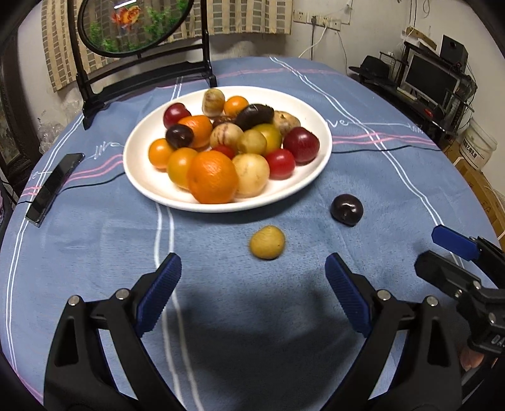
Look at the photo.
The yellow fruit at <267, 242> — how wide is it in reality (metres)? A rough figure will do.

~0.03 metres

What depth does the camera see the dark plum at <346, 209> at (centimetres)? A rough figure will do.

~16 centimetres

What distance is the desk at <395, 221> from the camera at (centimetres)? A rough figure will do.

~17 centimetres

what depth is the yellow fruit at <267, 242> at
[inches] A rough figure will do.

~6 inches

